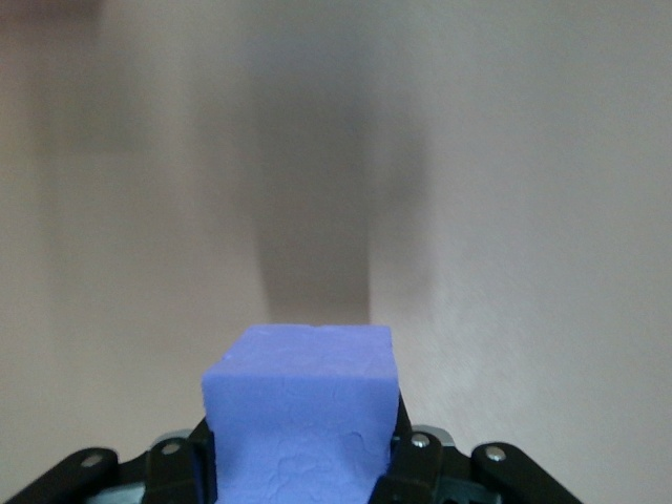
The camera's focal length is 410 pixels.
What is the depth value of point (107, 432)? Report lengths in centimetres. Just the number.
27.7
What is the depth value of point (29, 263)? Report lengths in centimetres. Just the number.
27.5
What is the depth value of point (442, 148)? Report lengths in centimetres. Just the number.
23.5
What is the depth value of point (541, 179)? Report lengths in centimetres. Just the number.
22.9
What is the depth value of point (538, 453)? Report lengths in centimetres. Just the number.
24.0
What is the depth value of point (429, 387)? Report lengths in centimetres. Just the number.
24.6
